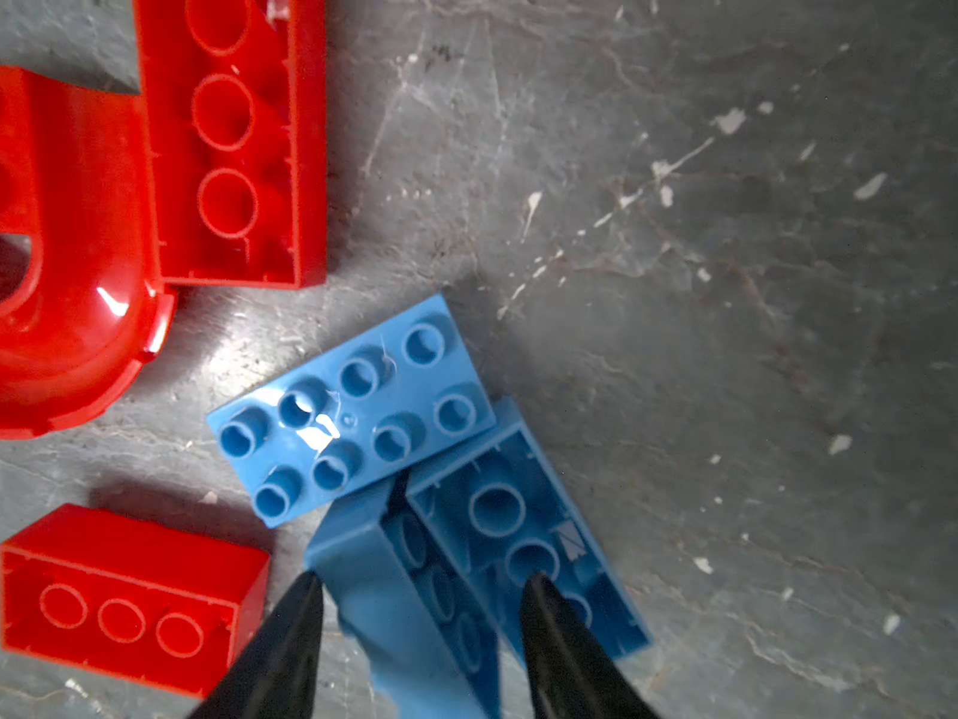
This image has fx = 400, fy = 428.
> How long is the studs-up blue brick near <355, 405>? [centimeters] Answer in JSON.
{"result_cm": 6.2}
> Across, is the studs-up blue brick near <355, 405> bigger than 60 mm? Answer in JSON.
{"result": false}
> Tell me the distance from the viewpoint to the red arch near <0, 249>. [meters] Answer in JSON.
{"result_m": 0.110}
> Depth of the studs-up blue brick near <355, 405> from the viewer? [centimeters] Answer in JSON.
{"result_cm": 9.3}
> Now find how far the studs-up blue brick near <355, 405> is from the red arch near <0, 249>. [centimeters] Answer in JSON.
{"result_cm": 10.9}
